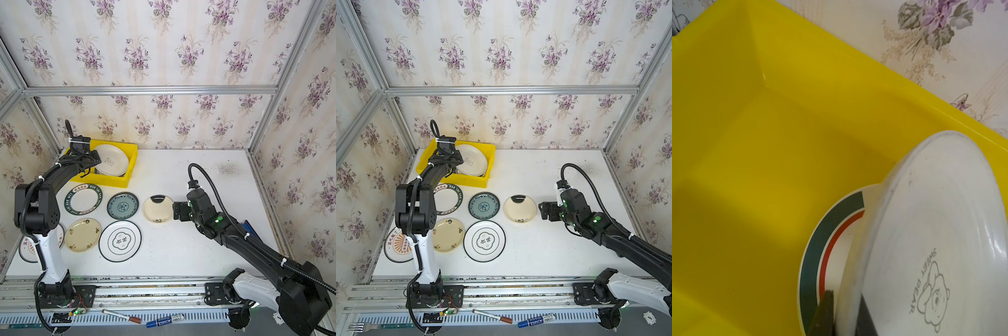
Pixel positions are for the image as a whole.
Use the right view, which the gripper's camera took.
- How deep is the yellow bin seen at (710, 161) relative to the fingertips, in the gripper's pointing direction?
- That'd be 14.6cm.
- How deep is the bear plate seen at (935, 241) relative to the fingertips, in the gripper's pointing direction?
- That'd be 5.6cm.
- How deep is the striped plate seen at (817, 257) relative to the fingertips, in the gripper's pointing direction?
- That'd be 8.0cm.
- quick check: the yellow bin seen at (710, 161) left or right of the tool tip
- left
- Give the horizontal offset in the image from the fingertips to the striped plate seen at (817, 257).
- That's 2.2cm left.
